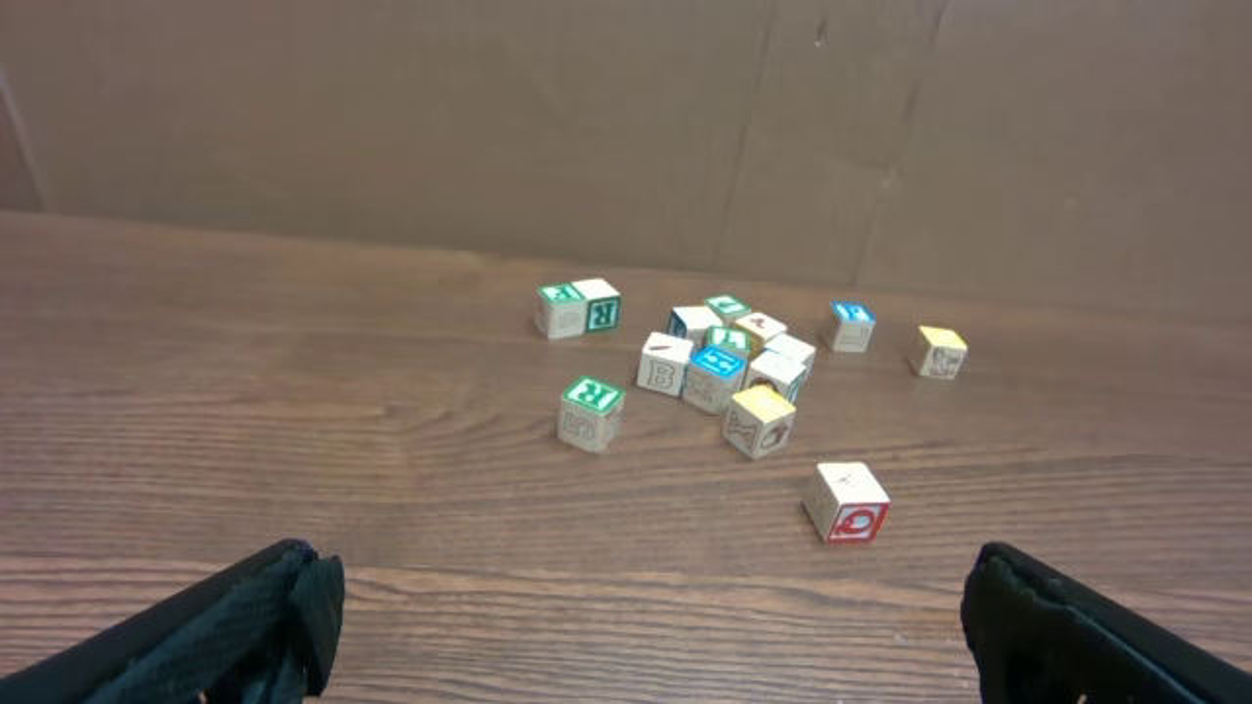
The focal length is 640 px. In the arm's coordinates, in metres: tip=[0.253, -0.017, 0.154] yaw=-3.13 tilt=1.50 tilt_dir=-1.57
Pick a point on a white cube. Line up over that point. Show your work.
White cube: at (668, 351)
Where the gripper would land: below the image
Offset right in the image ~ 0.047 m
Offset up in the image ~ 0.305 m
Image right, in the arm's axes = (cos(yaw), sin(yaw)) = (cos(-3.13), sin(-3.13)) = (-1.000, -0.012)
Image up, in the arm's axes = (-sin(yaw), cos(yaw)) = (0.012, -1.000)
Move = offset right * image right + offset up * image up = 0.047 * (-1.000, -0.012) + 0.305 * (0.012, -1.000) = (-0.043, -0.306) m
New position = tip + move = (0.253, -0.017) + (-0.043, -0.306) = (0.210, -0.323) m
Length of the move = sqrt((-0.043)**2 + (-0.306)**2) = 0.309 m
Lined up before moving (within 0.02 m)? 0.309 >= 0.02, so no
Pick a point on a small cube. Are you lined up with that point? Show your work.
Small cube: at (758, 423)
Where the gripper would land: below the image
Offset right in the image ~ 0.099 m
Offset up in the image ~ 0.242 m
Image right, in the arm's axes = (cos(yaw), sin(yaw)) = (cos(-3.13), sin(-3.13)) = (-1.000, -0.012)
Image up, in the arm's axes = (-sin(yaw), cos(yaw)) = (0.012, -1.000)
Move = offset right * image right + offset up * image up = 0.099 * (-1.000, -0.012) + 0.242 * (0.012, -1.000) = (-0.096, -0.243) m
New position = tip + move = (0.253, -0.017) + (-0.096, -0.243) = (0.157, -0.260) m
Length of the move = sqrt((-0.096)**2 + (-0.243)**2) = 0.261 m
Lined up (within 0.02 m)? 0.261 >= 0.02, so no
